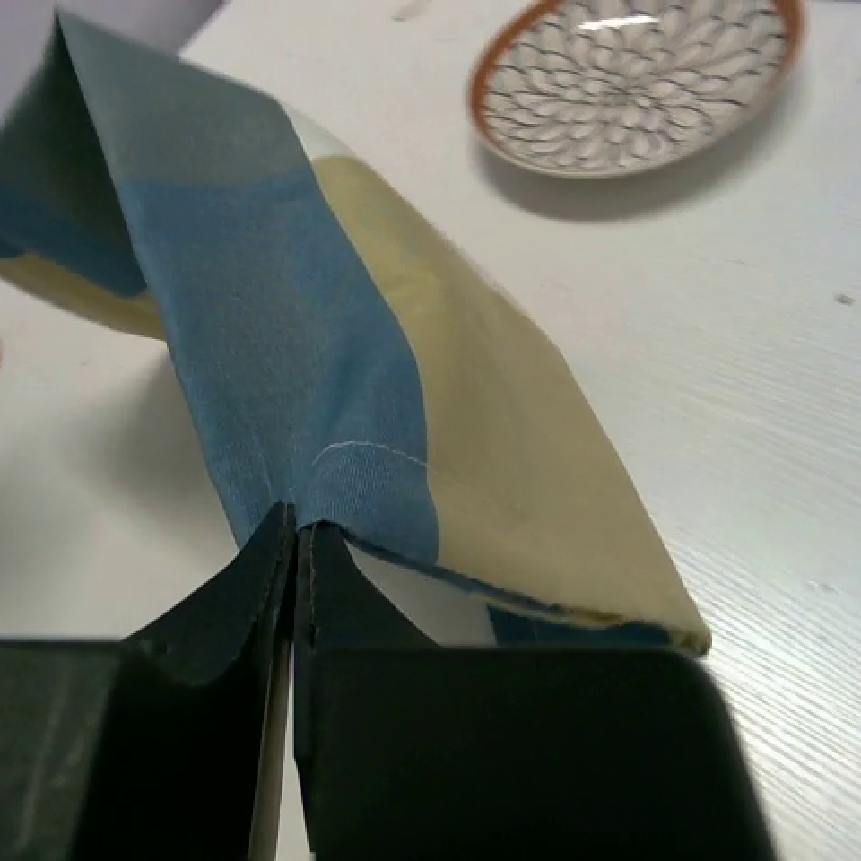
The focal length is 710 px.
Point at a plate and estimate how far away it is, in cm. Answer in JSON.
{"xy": [589, 88], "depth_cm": 50.2}
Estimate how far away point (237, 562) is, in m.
0.108
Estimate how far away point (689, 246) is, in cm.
41.7
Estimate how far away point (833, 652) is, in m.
0.297
